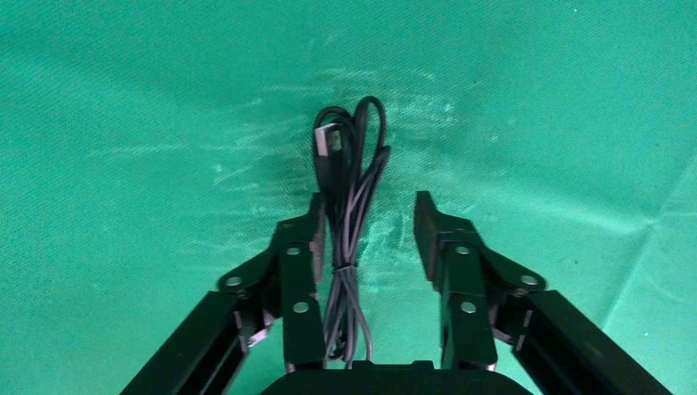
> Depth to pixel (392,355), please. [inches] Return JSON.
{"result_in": 8.2}
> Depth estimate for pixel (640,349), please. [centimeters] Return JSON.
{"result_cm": 23.3}
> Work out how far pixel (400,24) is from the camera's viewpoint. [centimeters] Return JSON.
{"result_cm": 15.5}
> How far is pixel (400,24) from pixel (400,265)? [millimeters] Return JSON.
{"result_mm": 116}
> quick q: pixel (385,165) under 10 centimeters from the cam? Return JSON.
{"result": false}
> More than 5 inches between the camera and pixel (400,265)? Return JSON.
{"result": true}
